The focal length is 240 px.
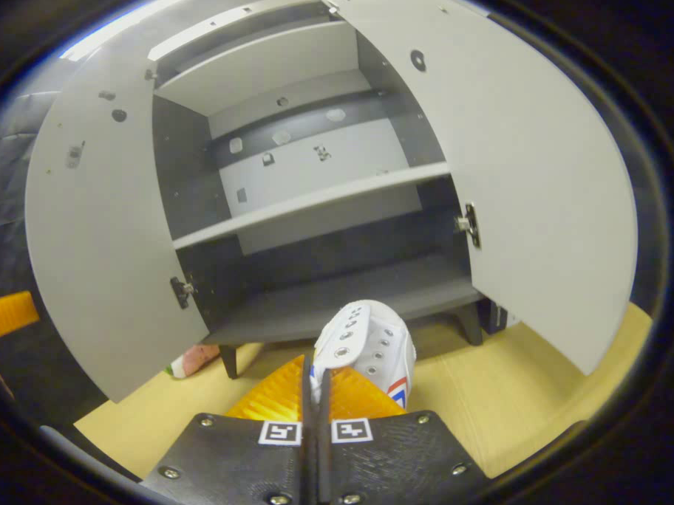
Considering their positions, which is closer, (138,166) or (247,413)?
(247,413)

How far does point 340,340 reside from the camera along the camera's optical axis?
144 millimetres

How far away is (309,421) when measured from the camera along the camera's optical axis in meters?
0.07

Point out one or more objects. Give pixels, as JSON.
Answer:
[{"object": "white shoe", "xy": [369, 339]}]

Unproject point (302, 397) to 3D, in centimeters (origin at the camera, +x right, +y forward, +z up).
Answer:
(-1.4, 8.8, -7.5)

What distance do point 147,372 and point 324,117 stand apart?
717mm

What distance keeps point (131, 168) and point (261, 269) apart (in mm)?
420

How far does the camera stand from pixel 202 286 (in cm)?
39.0

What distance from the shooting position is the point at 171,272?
32.1cm

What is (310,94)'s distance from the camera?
522 mm

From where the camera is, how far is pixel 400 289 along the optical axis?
1.220 feet

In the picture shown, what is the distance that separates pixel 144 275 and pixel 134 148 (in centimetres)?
26.4

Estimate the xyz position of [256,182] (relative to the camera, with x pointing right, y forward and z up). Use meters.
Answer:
(-0.217, 0.597, 0.219)

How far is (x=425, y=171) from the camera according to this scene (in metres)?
0.29

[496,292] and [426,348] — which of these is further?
[426,348]

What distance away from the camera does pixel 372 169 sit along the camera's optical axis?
0.57m

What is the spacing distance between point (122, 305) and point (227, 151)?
0.56 m

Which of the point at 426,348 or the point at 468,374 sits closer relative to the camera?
the point at 468,374
